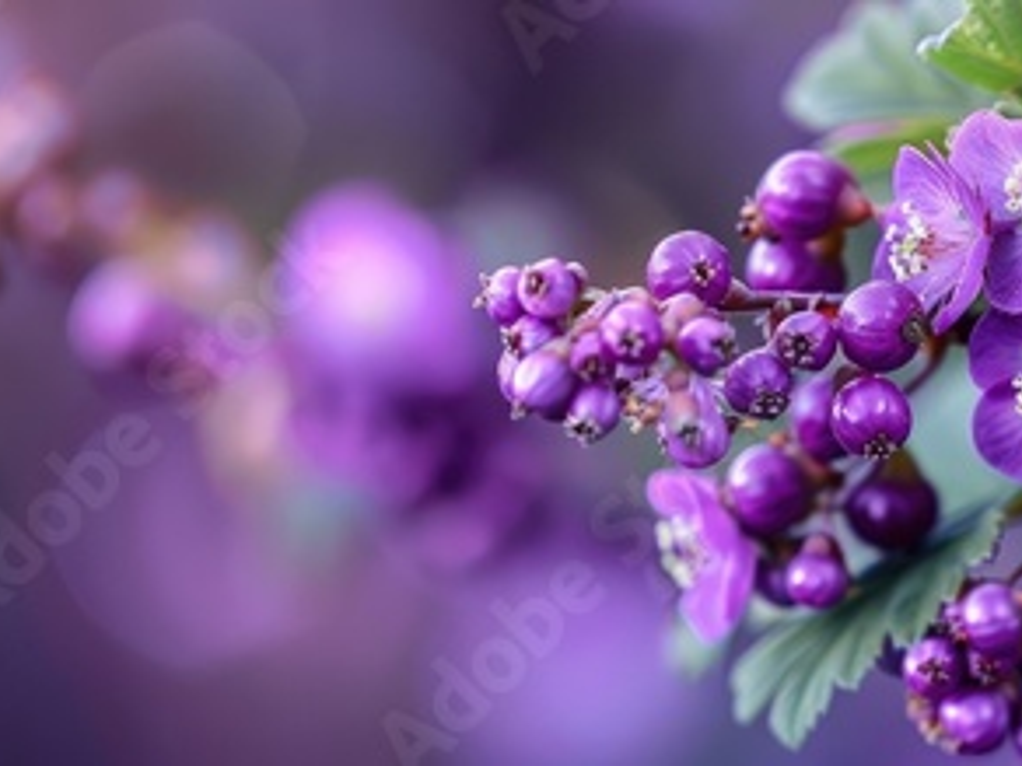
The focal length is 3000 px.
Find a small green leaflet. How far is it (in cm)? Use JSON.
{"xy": [855, 631], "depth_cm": 30.3}
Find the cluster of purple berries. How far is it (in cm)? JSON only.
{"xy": [698, 334], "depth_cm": 26.0}
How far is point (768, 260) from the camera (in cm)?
29.1
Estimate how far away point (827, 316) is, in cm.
26.7
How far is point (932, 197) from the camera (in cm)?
26.9
